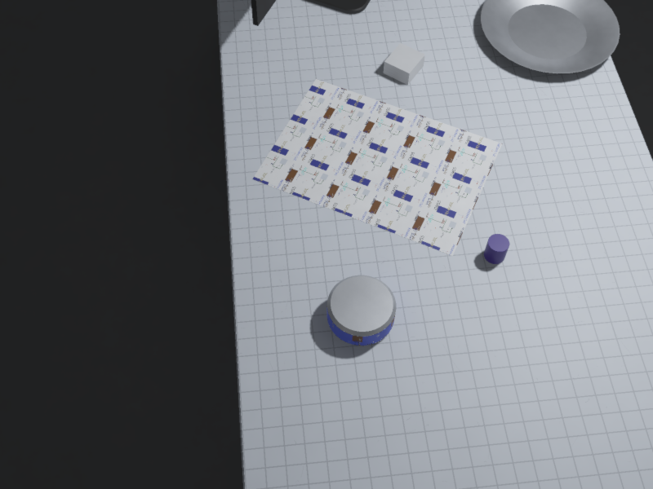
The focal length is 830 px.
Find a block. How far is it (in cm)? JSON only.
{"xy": [404, 63], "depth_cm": 124.8}
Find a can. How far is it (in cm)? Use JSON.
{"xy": [361, 310], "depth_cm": 101.3}
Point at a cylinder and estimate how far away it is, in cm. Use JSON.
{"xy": [496, 248], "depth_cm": 106.7}
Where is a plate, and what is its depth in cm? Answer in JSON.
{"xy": [552, 33], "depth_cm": 131.7}
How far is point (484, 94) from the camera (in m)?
1.251
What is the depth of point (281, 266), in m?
1.085
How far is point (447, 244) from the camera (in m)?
1.107
